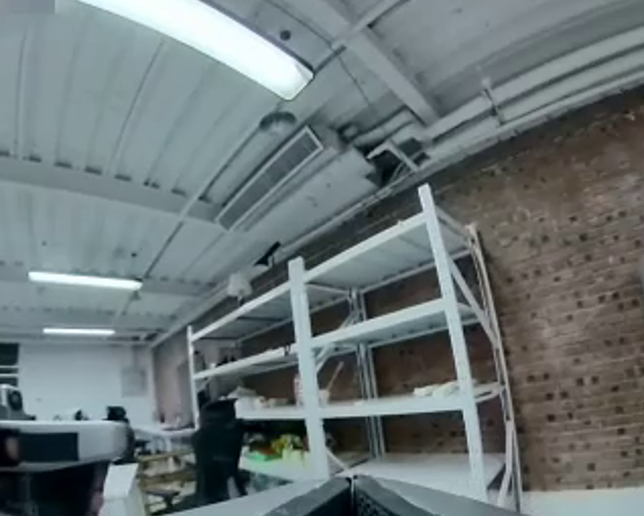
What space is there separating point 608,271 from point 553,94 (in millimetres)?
1017

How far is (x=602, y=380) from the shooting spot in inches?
44.07

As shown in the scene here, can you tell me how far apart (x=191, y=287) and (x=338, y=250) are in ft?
9.384

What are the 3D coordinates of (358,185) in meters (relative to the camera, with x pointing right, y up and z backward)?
(0.267, 0.543, -2.310)

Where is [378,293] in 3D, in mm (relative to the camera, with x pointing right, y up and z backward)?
(430, -262, -2277)

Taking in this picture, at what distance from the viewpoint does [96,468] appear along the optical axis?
159 mm

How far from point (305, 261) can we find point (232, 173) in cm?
102.2

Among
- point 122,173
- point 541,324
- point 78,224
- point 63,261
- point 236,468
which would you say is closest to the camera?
point 541,324

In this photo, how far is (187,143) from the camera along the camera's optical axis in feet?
7.120

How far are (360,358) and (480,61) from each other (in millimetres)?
2192

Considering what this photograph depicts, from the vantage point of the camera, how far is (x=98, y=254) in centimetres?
331.2

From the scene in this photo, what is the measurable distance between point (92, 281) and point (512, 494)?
4.351m

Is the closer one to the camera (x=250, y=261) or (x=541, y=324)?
(x=541, y=324)

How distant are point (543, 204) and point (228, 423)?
2.364 m

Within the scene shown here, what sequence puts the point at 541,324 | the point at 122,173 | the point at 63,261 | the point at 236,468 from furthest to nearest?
the point at 63,261, the point at 122,173, the point at 236,468, the point at 541,324

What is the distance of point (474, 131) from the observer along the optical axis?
1725 mm

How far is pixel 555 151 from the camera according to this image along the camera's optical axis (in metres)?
1.577

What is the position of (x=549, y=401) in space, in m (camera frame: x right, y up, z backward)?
(1.252, -0.730, -1.284)

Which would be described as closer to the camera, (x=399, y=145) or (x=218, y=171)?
(x=399, y=145)

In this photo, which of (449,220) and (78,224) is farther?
(78,224)

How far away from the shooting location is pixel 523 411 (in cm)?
136.6

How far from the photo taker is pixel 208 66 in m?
1.652

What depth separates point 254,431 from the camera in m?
2.733
